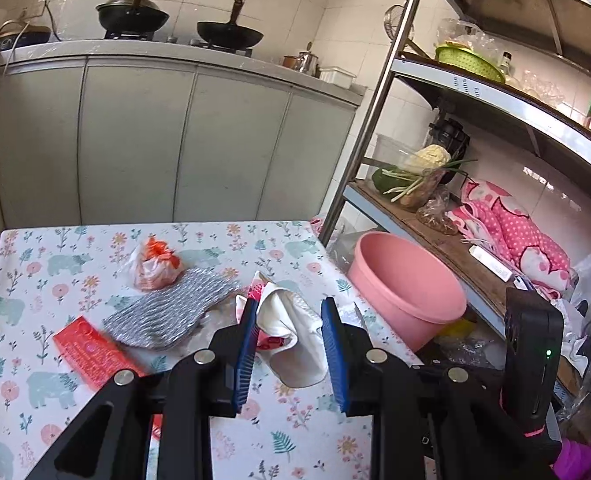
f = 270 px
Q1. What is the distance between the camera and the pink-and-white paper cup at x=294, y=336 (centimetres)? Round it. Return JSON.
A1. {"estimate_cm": 12}

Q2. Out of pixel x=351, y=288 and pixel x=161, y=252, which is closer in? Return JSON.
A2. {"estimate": "pixel x=161, y=252"}

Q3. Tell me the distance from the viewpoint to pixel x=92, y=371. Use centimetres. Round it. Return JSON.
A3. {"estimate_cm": 15}

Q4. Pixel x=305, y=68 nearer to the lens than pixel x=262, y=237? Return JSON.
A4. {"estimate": false}

